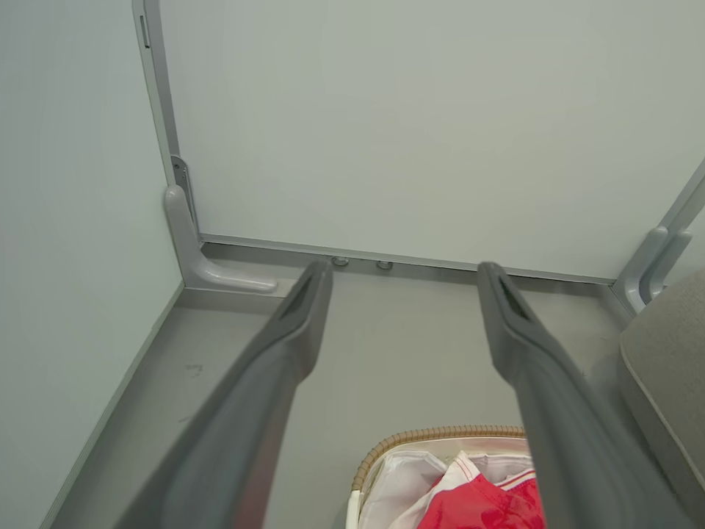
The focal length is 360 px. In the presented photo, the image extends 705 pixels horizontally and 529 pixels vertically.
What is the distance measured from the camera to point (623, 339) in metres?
0.567

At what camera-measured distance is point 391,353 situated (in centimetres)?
66.4

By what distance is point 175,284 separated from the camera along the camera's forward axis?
60.9 cm

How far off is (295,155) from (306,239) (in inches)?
7.02

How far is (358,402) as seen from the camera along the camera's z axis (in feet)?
1.924

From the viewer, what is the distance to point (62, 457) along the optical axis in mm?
387

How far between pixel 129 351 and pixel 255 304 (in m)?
0.250

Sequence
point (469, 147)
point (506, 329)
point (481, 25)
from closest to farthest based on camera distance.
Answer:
point (506, 329), point (481, 25), point (469, 147)

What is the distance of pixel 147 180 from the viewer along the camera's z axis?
0.484 meters

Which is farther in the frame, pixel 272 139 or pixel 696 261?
pixel 696 261

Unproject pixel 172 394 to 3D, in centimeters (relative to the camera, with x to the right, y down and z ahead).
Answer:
(-26.7, 19.6, 57.1)

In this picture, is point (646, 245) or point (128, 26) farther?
point (646, 245)

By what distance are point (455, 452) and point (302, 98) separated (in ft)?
1.786

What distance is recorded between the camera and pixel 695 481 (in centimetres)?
41.4

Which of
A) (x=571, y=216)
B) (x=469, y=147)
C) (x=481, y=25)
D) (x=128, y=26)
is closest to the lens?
(x=128, y=26)

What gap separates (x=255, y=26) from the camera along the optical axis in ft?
1.646

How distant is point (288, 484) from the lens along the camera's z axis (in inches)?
19.29

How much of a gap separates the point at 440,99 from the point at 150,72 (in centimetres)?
40.3

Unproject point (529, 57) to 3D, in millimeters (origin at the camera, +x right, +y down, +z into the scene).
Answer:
(271, -318, 502)

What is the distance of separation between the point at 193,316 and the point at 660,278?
101.9cm

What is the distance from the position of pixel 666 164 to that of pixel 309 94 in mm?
668

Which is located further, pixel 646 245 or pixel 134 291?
pixel 646 245

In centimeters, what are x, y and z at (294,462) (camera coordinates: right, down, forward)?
(-7.9, 27.4, 51.2)
